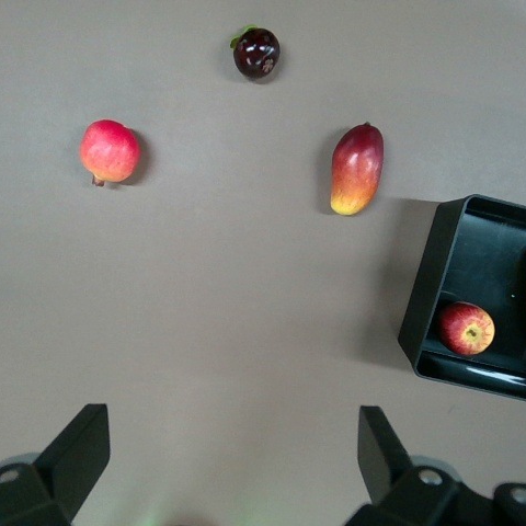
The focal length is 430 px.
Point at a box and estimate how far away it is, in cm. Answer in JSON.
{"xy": [483, 240], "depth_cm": 62.3}
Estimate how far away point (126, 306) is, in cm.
64.5
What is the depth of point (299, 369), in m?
0.659
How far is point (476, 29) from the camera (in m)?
0.577
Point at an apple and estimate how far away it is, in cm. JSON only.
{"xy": [465, 326], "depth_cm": 57.4}
